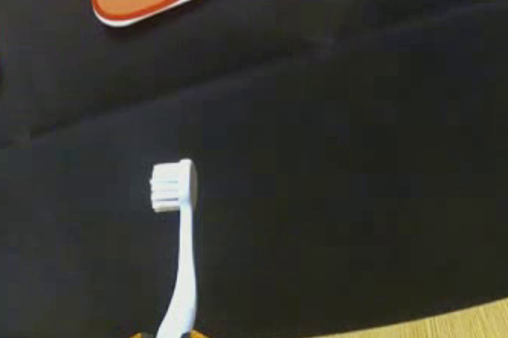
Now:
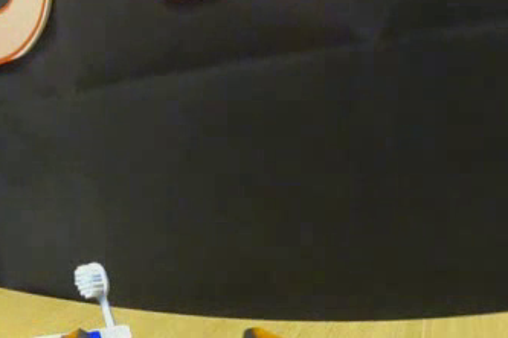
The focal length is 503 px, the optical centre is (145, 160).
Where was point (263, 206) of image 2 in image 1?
[243, 226]
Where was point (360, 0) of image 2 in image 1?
[309, 6]
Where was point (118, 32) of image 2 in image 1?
[65, 71]
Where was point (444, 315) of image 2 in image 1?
[444, 304]
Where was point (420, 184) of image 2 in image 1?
[398, 182]
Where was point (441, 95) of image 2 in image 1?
[405, 91]
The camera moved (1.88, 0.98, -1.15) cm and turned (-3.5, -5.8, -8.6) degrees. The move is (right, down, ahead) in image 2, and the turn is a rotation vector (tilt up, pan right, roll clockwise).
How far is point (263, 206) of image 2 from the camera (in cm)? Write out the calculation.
Match in image 1: (243, 226)
Lens distortion: too large to triangulate
Estimated depth: about 48.9 cm
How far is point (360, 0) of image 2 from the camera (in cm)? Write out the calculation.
Match in image 1: (309, 6)
Lens distortion: too large to triangulate
Estimated depth: about 37.9 cm
